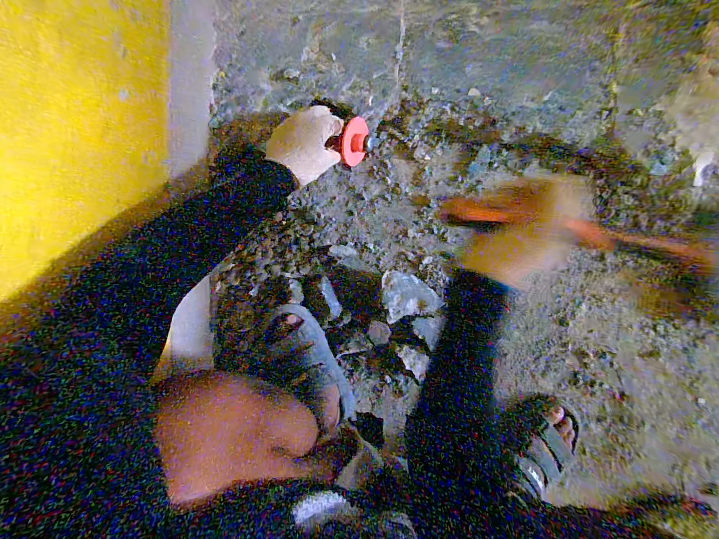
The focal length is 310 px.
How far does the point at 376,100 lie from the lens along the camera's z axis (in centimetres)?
53.3

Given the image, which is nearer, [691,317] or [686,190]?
[686,190]

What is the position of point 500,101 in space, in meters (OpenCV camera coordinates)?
(0.232, -0.278, 0.518)

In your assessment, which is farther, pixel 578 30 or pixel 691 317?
pixel 691 317

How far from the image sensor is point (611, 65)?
1.606 ft

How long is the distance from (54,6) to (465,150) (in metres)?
0.551

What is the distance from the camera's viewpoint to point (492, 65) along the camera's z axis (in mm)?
498

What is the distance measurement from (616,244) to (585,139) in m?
0.198

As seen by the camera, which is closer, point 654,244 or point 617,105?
point 617,105

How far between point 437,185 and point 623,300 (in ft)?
1.298

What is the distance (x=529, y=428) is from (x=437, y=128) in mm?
555

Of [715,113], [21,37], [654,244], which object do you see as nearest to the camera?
[21,37]

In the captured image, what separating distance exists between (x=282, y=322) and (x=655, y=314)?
0.677 metres

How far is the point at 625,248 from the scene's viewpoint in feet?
1.859

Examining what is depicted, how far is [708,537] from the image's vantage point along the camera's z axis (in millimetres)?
533

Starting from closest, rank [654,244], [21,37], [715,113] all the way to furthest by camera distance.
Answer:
[21,37], [715,113], [654,244]

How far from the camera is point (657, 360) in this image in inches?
22.54

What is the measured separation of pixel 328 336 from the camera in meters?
0.604

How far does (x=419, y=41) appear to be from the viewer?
516 millimetres

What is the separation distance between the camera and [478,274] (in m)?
0.602

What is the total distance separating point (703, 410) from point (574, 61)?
656 millimetres

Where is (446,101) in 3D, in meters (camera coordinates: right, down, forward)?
(0.146, -0.282, 0.525)

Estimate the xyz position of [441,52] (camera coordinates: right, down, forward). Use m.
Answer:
(0.134, -0.353, 0.512)
